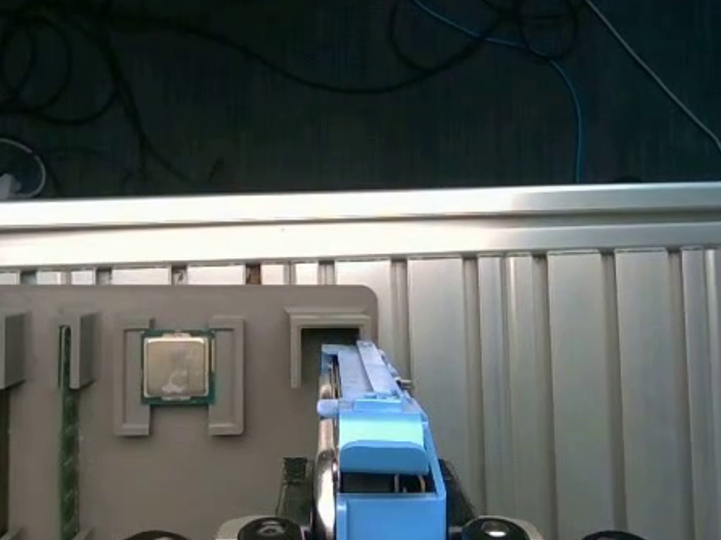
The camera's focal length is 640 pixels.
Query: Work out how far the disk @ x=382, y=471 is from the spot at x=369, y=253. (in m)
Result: 0.228
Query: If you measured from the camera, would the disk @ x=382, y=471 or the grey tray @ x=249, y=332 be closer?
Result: disk
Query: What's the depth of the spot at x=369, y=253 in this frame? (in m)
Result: 0.351
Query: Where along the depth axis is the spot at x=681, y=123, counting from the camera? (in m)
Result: 1.235
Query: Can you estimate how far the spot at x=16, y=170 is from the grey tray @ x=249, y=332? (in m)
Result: 0.978
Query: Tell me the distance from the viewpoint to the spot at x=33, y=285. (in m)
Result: 0.325
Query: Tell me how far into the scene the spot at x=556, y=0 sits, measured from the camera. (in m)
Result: 1.210
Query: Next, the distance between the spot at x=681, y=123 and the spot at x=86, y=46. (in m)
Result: 1.124
